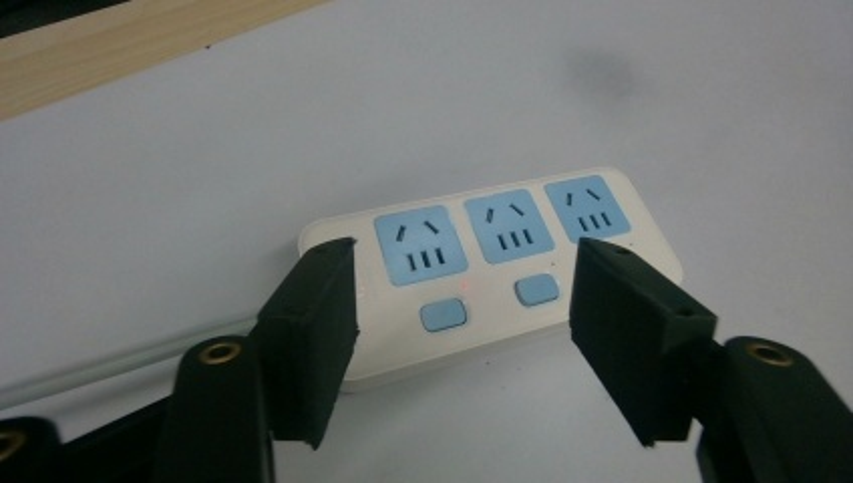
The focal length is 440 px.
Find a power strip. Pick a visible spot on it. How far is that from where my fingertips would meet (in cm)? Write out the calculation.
Where the fingertips would meet: pixel (463, 270), depth ≈ 11.4 cm
Power strip: pixel (465, 256), depth ≈ 18.8 cm
Forward = object depth − fingertip depth = 18.8 − 11.4 = 7.4 cm
Right of the fingertips ≈ 0.7 cm
Down from the fingertips ≈ -0.1 cm
Total distance = √(forward² + right² + down²) = √(7.4² + 0.7² + (-0.1)²) = 7.4 cm
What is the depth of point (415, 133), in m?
0.255
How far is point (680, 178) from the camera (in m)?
0.267
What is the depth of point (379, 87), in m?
0.268
